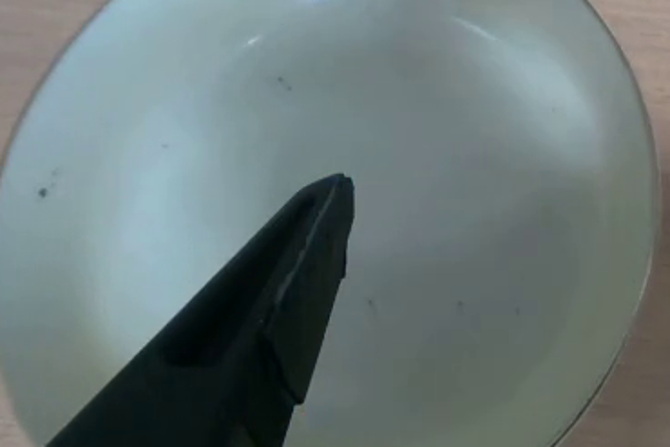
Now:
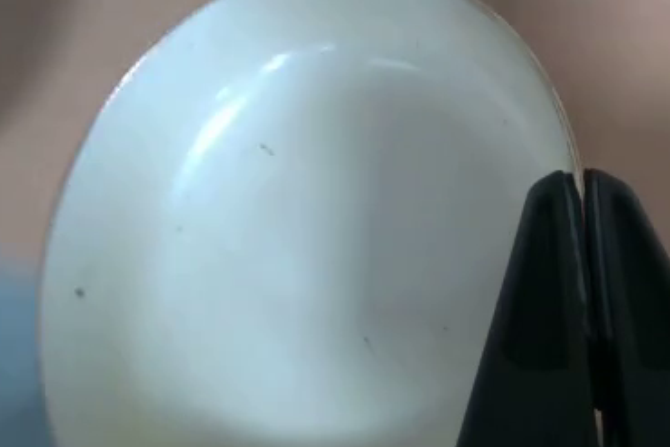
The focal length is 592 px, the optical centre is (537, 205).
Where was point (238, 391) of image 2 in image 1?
out of view
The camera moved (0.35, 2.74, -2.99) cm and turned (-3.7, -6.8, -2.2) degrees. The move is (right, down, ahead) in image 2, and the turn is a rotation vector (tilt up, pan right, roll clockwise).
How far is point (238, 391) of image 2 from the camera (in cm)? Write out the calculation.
Match in image 1: out of view, so can't triangulate
Depth by eye ~ 17.6 cm
